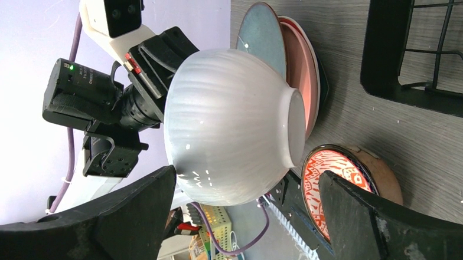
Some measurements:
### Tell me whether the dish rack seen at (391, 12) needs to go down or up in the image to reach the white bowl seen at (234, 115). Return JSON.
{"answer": "down"}

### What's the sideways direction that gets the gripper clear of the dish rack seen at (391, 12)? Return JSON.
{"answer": "left"}

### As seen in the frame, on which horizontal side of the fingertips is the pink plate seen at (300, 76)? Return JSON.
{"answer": "right"}

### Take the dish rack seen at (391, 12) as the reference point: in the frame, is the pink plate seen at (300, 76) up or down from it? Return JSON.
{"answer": "down"}

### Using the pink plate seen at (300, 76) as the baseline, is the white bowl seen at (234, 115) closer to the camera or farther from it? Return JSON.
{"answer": "closer"}

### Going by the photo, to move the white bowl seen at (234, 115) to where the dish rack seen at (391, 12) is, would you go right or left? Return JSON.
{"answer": "right"}

